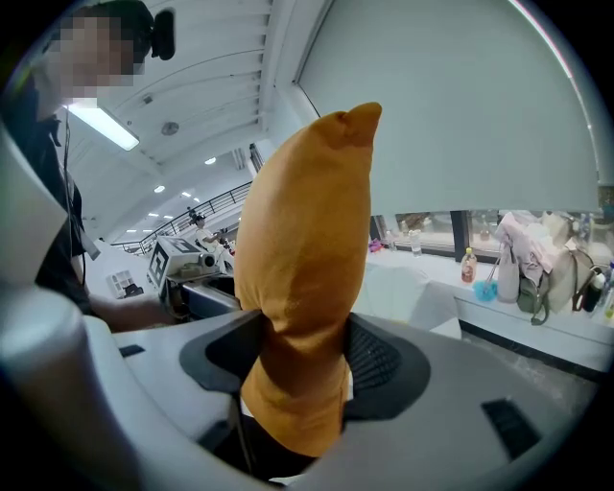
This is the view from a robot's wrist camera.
Prompt: Where in the image can you see a cushion? Don't guess: give "n/a" if it isn't shown.
Response: (301,258)

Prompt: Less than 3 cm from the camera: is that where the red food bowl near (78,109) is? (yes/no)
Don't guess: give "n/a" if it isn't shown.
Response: n/a

